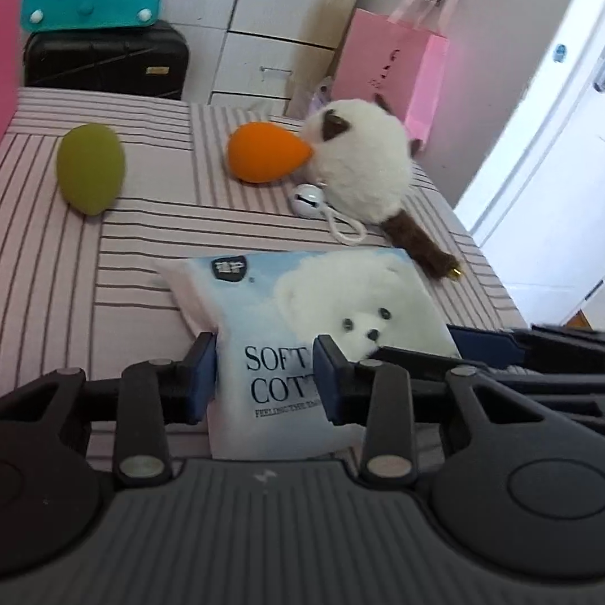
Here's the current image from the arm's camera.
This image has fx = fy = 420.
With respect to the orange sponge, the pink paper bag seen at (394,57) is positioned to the right in the frame.
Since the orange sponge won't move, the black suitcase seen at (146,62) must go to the right in the image to meet it.
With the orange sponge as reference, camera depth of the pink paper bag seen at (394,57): farther.
